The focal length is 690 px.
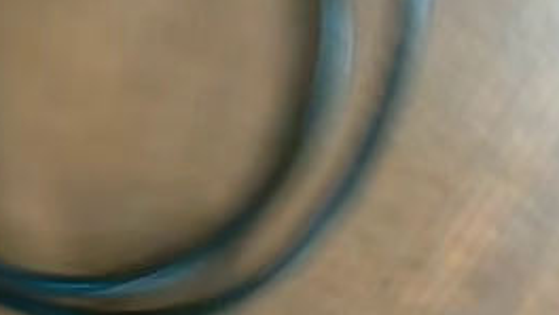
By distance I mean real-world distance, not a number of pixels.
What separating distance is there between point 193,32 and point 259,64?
0.052 feet

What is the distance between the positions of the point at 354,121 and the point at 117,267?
0.064 metres

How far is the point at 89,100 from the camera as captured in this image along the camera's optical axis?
15.2 cm

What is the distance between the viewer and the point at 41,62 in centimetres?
15.1

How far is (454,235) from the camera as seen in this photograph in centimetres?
15.5

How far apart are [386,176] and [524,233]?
0.100ft

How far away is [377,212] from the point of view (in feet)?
0.506

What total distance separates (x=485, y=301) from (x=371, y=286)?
24 millimetres

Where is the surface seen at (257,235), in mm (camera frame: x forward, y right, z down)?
(156, -6, 17)

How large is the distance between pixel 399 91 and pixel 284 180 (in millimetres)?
31

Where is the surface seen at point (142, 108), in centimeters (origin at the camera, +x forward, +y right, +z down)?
(15.2, -3.1, -1.1)

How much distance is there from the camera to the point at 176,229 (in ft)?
0.515

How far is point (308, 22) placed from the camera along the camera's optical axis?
0.147 metres

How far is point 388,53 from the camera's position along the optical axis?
0.148m

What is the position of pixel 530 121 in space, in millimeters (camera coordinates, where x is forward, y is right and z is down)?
(150, 50, -8)

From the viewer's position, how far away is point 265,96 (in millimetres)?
151

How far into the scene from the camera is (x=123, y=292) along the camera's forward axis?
0.160 meters

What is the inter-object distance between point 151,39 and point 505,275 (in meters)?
0.091
